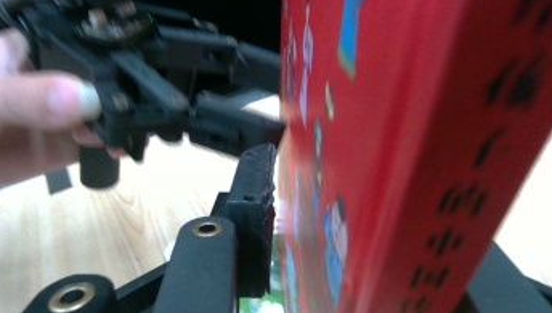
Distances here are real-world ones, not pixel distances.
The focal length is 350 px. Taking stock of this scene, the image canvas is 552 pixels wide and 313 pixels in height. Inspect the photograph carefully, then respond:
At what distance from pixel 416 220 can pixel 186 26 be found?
0.700 ft

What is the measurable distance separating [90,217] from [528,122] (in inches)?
13.79

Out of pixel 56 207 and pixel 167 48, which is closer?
pixel 167 48

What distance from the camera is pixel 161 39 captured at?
0.20 meters

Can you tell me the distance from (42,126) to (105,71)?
3.6 centimetres

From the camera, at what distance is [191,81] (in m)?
0.22

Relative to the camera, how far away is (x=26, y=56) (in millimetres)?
163

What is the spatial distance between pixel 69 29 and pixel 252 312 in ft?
0.63

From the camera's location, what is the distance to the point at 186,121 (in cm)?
14.8

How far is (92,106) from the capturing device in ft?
0.47

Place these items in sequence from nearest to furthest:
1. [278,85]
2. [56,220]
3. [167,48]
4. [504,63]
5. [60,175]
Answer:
[504,63] → [167,48] → [278,85] → [56,220] → [60,175]

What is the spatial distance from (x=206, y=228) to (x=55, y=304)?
27mm

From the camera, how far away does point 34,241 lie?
0.30 m

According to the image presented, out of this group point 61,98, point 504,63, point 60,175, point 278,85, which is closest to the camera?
point 504,63

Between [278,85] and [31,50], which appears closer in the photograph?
[31,50]

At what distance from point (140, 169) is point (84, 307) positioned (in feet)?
1.09

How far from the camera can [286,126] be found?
0.510 ft

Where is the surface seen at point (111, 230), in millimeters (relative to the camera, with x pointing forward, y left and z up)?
(305, 143, -64)

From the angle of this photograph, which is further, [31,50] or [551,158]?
[551,158]

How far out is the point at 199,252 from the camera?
63 mm

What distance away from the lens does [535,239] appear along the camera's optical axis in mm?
273

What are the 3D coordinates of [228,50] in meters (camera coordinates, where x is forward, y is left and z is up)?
(0.212, 0.029, 0.065)

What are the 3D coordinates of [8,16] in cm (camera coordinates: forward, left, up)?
(15.6, 11.9, 6.3)
